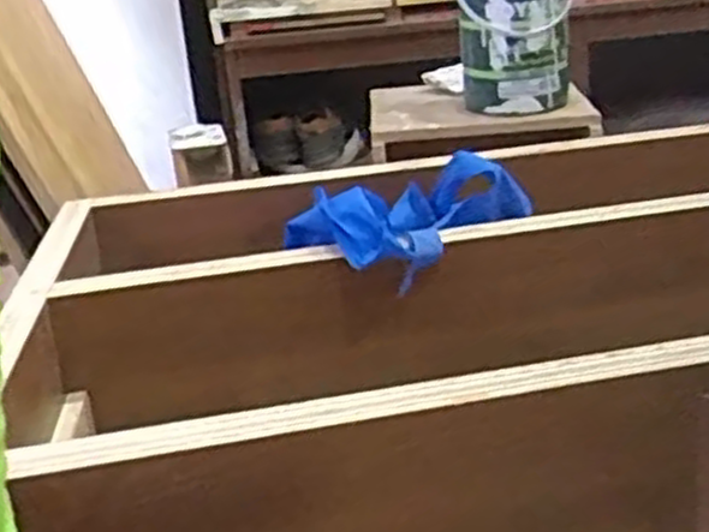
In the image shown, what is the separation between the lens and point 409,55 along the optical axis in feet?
5.317

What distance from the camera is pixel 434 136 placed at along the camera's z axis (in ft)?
4.218

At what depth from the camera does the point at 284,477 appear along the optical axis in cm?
64.5

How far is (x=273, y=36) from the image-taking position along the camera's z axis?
5.671 ft

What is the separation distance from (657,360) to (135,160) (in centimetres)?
126.4

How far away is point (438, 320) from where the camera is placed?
854 millimetres

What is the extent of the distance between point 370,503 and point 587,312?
275 mm

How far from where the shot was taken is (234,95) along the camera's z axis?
1.755 m

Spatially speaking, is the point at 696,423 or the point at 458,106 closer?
the point at 696,423

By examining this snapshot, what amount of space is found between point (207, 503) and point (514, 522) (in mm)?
215

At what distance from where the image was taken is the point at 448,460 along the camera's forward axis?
64.0 cm

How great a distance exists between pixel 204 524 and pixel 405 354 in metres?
0.277

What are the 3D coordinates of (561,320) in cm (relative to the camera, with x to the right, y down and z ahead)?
(18.1, 4.7, 81.2)

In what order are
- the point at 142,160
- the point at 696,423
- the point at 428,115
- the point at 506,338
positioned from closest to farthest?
the point at 696,423 < the point at 506,338 < the point at 428,115 < the point at 142,160

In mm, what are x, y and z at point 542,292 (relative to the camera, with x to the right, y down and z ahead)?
(168, 23, 828)

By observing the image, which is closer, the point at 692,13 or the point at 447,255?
the point at 447,255

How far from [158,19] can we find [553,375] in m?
1.334

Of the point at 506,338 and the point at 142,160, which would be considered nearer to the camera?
the point at 506,338

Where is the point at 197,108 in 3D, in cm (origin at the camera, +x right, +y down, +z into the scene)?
(-29.5, -29.8, 176.6)

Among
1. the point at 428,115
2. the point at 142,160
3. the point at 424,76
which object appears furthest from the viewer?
the point at 142,160

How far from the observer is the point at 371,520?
0.652 metres

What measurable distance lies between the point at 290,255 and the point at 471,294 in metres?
0.170

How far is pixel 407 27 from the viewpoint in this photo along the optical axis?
5.291 feet
